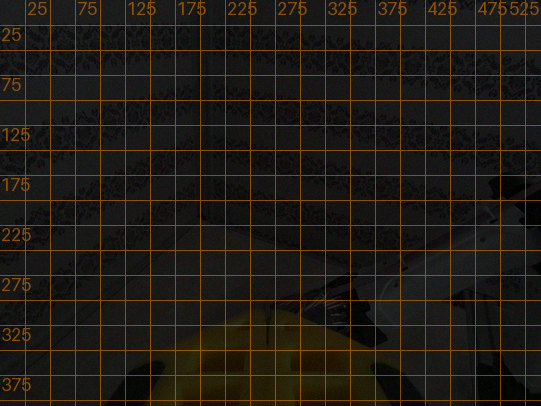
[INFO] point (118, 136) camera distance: 66.7 cm
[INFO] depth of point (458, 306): 77.1 cm
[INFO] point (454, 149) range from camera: 67.7 cm
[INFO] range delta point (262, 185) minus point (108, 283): 18.0 cm
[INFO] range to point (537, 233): 29.8 cm
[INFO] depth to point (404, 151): 72.1 cm
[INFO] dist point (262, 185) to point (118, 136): 39.2 cm
